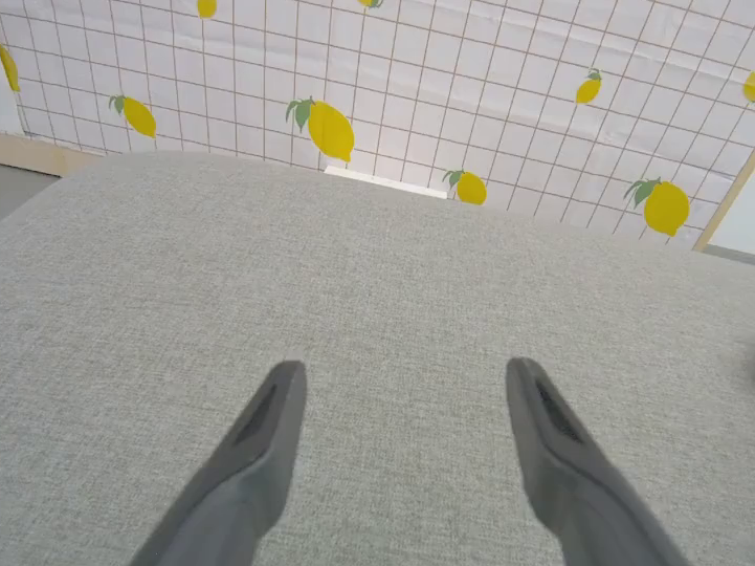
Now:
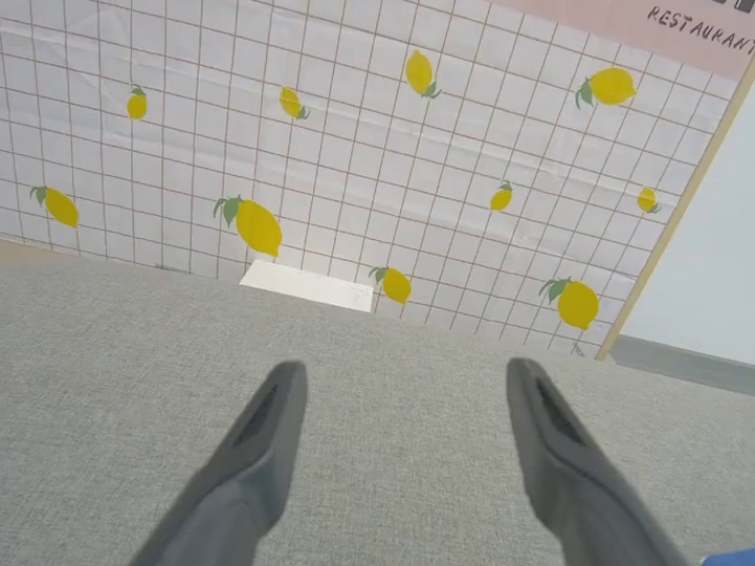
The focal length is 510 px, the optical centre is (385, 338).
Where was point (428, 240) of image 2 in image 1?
[507, 139]
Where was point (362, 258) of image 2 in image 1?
[436, 161]
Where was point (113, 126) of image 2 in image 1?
[184, 27]
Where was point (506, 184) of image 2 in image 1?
[594, 73]
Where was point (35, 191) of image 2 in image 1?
[113, 101]
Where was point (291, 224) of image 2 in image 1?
[364, 126]
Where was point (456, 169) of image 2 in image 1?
[539, 57]
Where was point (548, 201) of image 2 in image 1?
[640, 91]
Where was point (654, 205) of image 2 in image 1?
out of view
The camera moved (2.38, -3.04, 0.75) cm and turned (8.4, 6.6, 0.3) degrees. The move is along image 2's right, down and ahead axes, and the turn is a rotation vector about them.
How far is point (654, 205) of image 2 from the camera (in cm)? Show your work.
In image 1: out of view, so can't triangulate
Depth ≈ 83.0 cm
